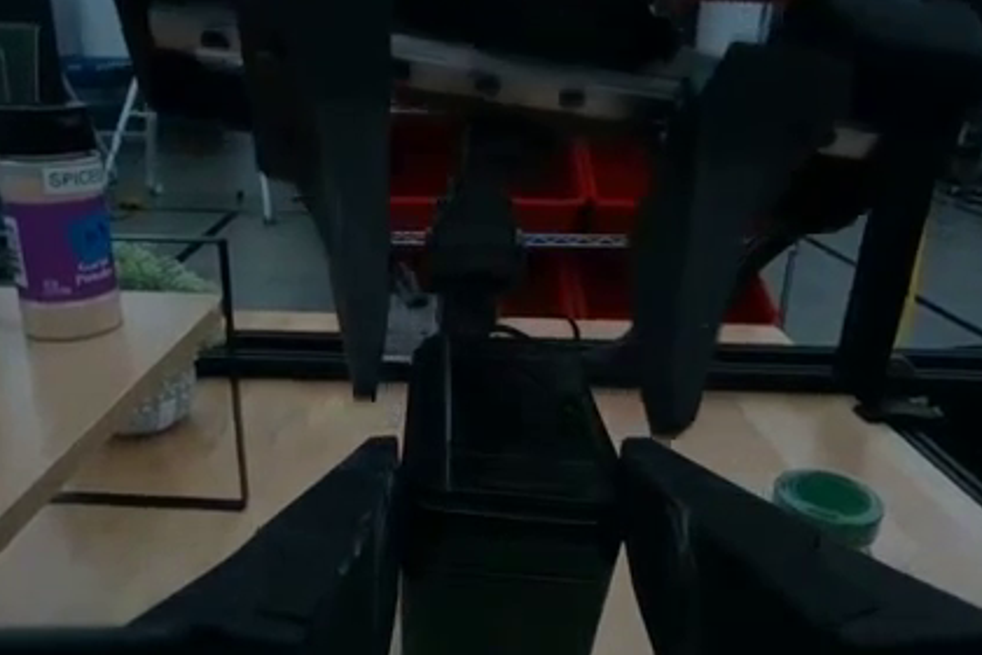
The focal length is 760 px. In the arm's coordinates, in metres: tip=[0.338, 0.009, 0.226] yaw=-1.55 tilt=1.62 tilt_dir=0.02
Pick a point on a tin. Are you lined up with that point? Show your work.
Tin: at (503, 560)
Going straight down, the gripper lands at: (521, 476)
Error right in the image ≈ -0.003 m
Error up in the image ≈ -0.015 m
Image right, in the arm's axes = (cos(yaw), sin(yaw)) = (cos(-1.55), sin(-1.55)) = (0.021, -1.000)
Image up, in the arm's axes = (-sin(yaw), cos(yaw)) = (1.000, 0.021)
Move = error right × image right + error up × image up = -0.003 × (0.021, -1.000) + (-0.015) × (1.000, 0.021) = (-0.015, 0.003) m
Goal = tip + move = (0.338, 0.009) + (-0.015, 0.003) = (0.323, 0.012) m
Length of the move = √((-0.015)² + 0.003²) = 0.015 m
Lined up (within 0.02 m)? 0.015 < 0.02, so yes
